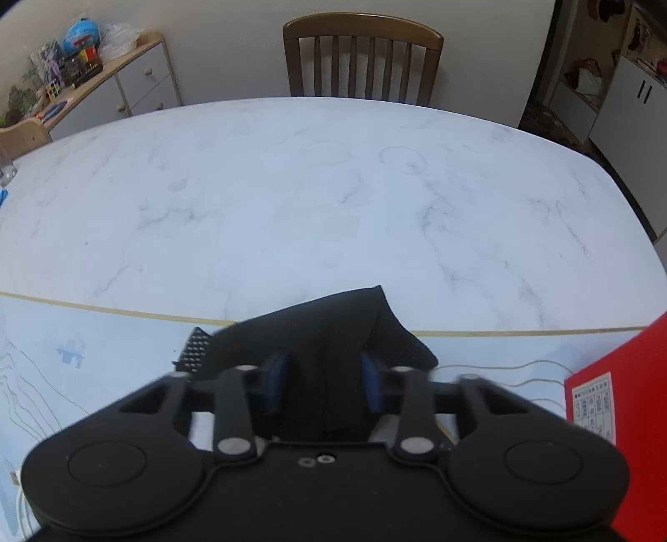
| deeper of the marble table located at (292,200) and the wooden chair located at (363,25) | wooden chair |
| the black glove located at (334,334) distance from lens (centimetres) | 17 |
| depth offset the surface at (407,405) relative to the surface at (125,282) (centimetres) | -13 |
